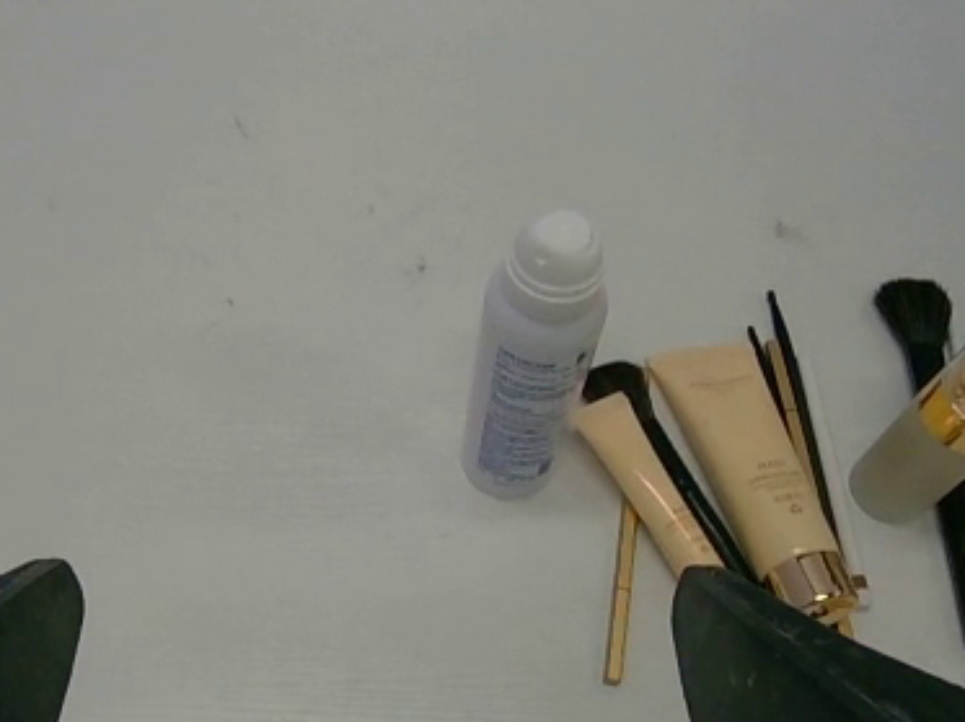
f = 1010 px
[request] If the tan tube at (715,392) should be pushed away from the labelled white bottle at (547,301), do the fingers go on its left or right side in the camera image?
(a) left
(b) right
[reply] a
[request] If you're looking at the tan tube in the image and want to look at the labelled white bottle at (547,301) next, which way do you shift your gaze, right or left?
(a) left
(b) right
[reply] a
